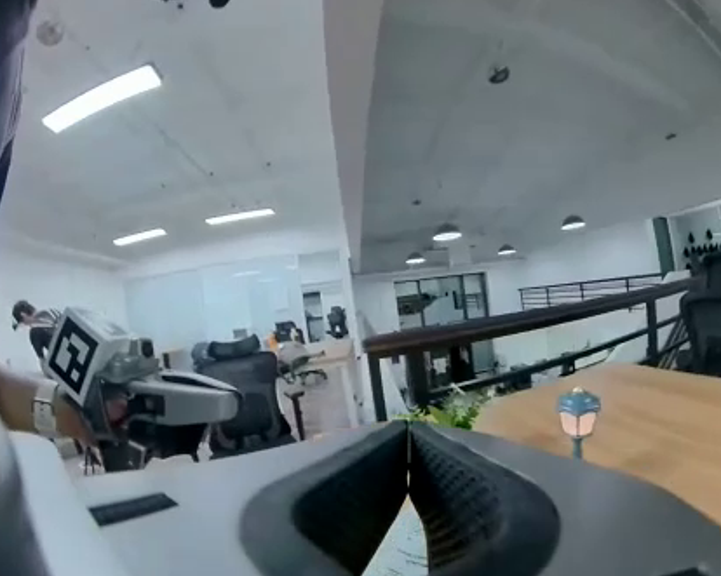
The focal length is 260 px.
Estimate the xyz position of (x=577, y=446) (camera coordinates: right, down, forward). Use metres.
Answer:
(0.354, 0.274, 0.305)

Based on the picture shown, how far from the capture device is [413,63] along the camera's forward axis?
7.031 ft

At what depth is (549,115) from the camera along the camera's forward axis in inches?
102.36

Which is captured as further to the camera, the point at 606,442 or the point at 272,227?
the point at 272,227

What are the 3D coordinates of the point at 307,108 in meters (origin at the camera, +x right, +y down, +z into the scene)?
(-0.708, -2.134, 2.862)

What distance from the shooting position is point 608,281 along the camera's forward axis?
3.909 metres

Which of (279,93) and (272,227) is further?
(272,227)

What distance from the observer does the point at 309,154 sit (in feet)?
12.514

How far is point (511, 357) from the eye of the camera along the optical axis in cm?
599.3

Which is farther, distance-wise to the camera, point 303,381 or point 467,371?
point 467,371

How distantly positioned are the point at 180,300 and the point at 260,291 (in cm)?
156.4

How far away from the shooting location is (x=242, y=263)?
5.023m

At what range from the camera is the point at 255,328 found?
476.1 centimetres

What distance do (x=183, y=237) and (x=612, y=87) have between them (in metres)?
7.380

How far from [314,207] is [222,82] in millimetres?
2795

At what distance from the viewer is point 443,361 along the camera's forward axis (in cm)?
680.3

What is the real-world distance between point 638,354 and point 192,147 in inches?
254.79

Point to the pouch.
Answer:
(390, 568)
